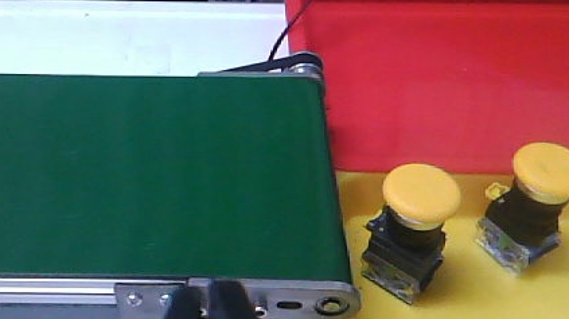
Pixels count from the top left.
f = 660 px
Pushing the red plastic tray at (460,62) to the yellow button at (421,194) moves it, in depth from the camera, closer
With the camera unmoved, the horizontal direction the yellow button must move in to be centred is left.
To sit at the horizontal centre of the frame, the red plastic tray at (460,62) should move left.
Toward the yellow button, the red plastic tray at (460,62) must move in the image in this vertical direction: down.
